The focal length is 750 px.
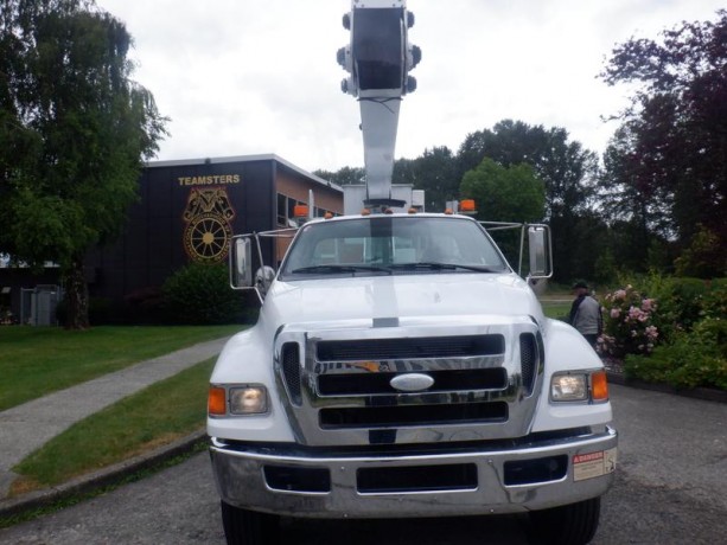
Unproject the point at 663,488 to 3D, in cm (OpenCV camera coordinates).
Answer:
(229, 165, 573)

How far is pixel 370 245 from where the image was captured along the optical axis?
18.8 feet

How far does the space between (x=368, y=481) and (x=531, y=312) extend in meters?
1.37

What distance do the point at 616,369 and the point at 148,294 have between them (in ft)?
71.8

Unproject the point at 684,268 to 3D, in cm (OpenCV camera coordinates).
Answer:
(1047, -14, 2442)

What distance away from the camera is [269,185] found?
95.7 feet

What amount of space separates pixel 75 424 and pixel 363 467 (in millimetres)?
5186

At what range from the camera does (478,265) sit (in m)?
5.42

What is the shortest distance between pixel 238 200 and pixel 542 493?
26816 mm

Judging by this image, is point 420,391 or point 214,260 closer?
point 420,391

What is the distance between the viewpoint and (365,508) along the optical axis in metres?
3.72

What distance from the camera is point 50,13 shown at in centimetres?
2267

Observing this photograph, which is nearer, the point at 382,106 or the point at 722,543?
the point at 722,543

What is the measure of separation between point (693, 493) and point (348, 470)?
10.6 feet

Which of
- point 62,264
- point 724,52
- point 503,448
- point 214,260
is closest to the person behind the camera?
point 503,448

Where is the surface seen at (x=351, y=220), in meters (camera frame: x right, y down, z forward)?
(-0.10, -0.42, 6.04)

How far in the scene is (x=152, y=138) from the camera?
2750cm

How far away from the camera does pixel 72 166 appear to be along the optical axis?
21812 millimetres

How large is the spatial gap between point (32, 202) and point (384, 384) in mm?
19342

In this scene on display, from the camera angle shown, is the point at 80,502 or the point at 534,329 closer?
the point at 534,329

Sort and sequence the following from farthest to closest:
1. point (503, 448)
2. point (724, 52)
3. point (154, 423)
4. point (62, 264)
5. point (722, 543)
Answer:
point (62, 264)
point (724, 52)
point (154, 423)
point (722, 543)
point (503, 448)

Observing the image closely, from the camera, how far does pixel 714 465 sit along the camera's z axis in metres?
6.42

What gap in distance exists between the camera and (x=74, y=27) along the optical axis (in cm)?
2269
